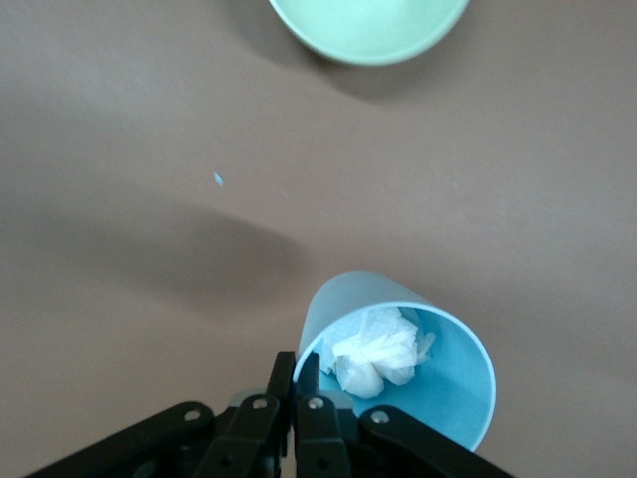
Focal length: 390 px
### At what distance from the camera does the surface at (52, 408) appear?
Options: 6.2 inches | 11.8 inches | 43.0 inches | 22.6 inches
11.8 inches

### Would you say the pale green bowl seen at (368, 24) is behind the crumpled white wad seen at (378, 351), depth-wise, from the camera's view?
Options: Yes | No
Yes

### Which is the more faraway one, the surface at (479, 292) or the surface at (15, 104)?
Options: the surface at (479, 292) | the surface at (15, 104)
the surface at (479, 292)

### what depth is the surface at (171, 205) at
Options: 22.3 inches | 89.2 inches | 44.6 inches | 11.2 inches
11.2 inches

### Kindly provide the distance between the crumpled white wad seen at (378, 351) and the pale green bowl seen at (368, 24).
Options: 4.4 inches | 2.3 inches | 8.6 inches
8.6 inches

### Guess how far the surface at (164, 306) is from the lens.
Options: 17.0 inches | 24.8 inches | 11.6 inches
11.6 inches

